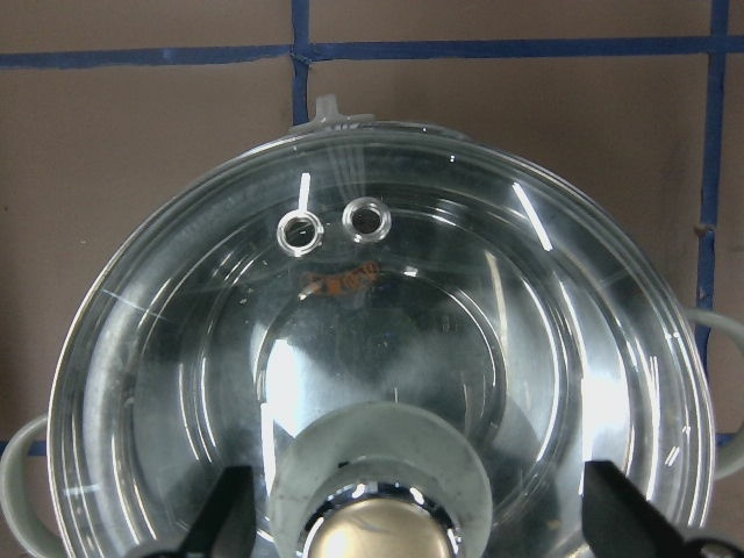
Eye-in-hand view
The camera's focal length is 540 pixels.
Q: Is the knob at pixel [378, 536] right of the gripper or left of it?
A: left
